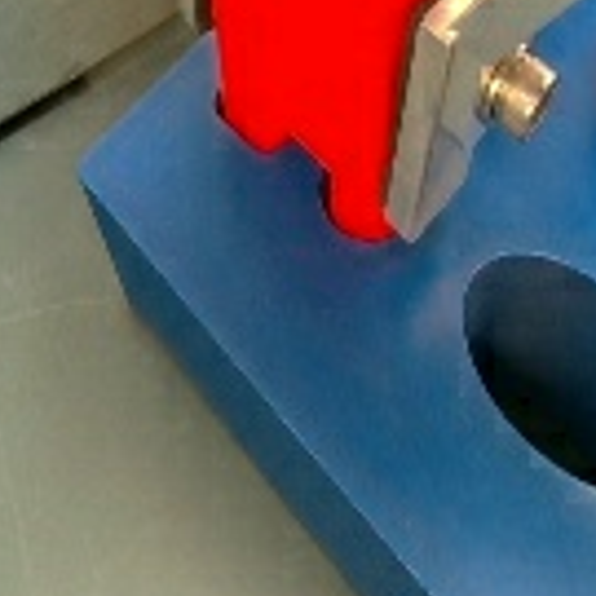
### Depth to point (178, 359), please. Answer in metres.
0.195 metres.

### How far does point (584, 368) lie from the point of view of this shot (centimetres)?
16.3 centimetres.

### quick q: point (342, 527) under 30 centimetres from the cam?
Yes.

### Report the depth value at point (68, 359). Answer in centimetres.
20.2 centimetres.

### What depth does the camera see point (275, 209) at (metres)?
0.158 metres.

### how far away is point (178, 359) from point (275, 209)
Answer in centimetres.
5.4 centimetres.

